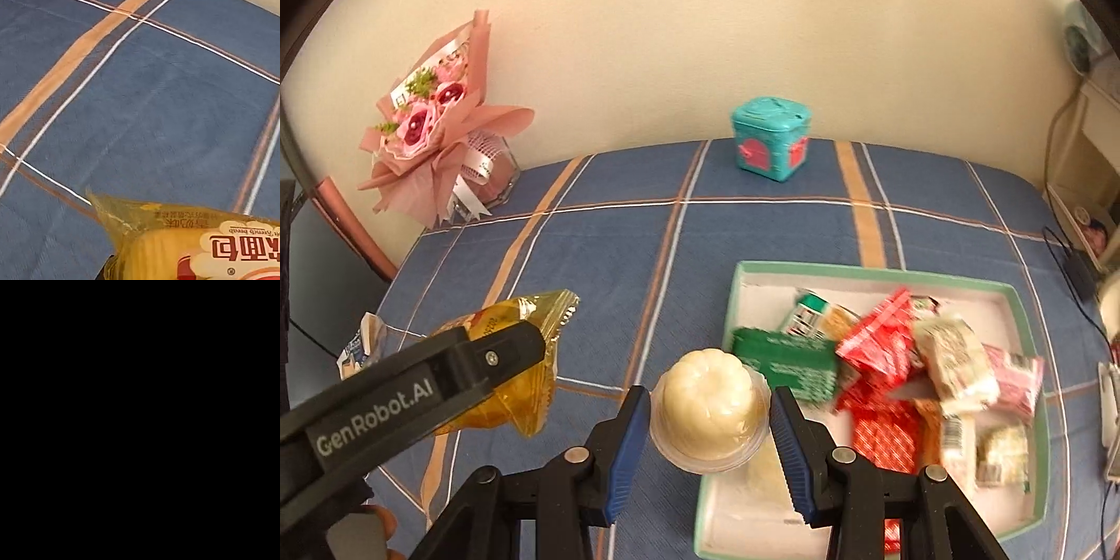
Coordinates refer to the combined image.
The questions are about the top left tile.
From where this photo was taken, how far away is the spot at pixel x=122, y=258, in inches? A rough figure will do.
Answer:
about 4in
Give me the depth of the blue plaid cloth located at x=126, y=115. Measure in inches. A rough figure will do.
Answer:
about 12in
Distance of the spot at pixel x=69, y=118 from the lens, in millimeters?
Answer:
about 294mm
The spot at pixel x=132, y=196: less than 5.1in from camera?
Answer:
no
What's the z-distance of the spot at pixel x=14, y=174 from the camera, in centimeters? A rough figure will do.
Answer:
about 26cm
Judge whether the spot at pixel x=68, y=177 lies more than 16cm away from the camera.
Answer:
yes
